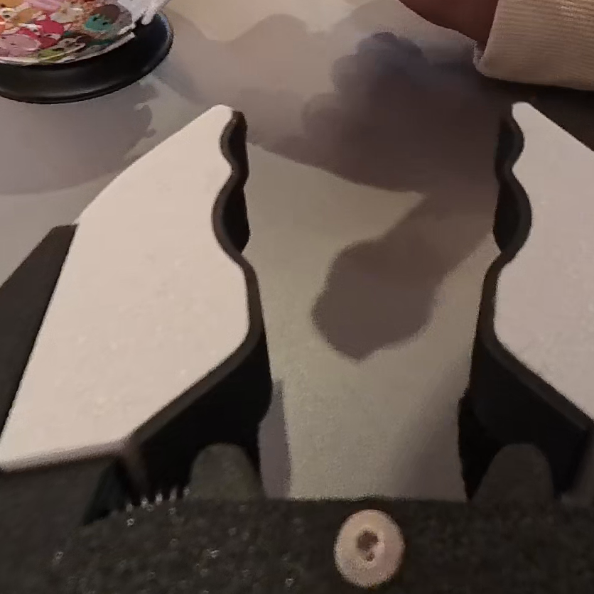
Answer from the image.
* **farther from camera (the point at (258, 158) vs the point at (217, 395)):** The point at (258, 158).
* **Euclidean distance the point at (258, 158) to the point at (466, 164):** 9 centimeters.
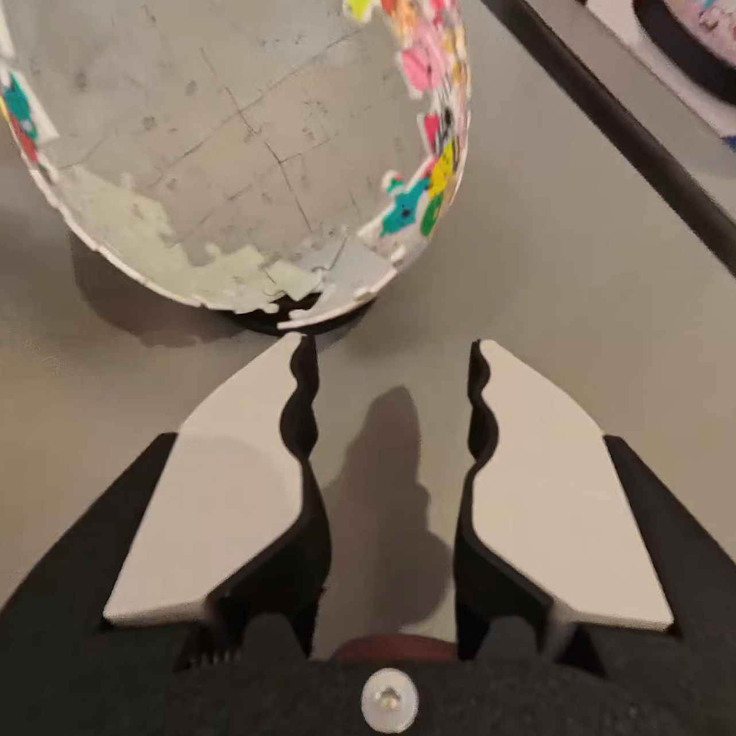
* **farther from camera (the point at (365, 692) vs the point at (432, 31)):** The point at (432, 31).
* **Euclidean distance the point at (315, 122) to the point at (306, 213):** 2 centimeters.
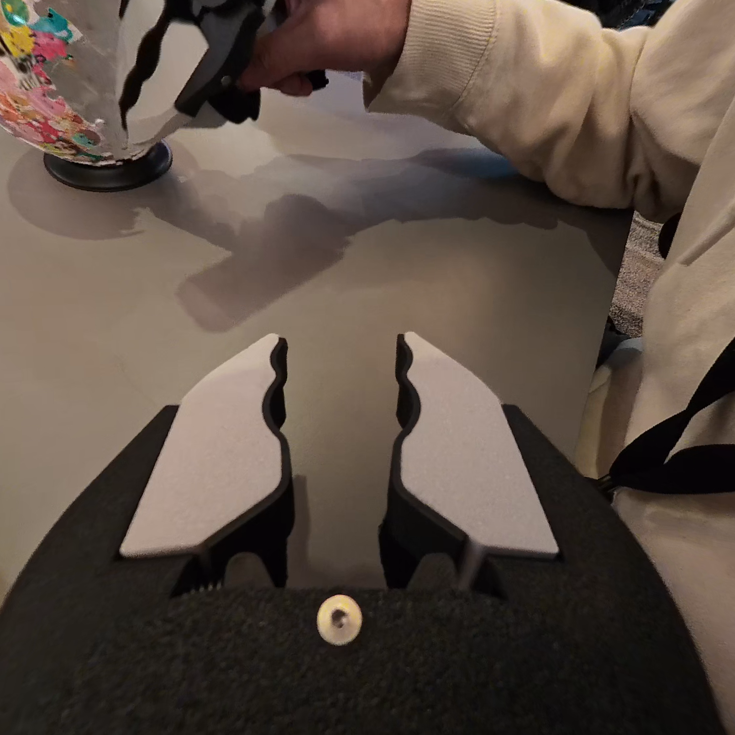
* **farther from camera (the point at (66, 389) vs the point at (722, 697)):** The point at (66, 389).
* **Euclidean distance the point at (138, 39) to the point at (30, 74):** 6 centimeters.
